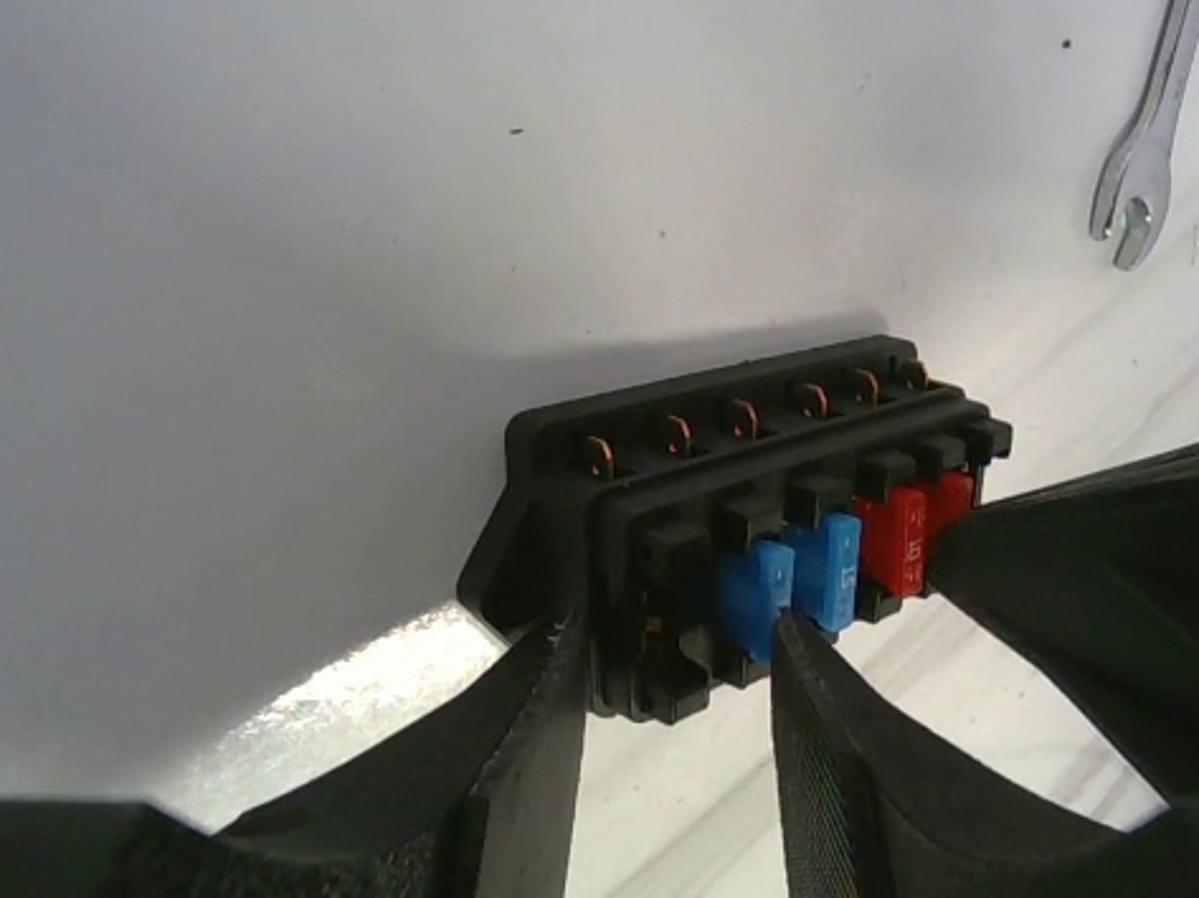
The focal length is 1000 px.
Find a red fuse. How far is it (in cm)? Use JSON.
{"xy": [893, 526], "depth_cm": 16.7}
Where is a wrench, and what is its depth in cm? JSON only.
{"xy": [1136, 181], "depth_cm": 25.3}
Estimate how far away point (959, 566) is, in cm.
16.9
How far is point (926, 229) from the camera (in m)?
0.21
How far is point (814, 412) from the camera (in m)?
0.18
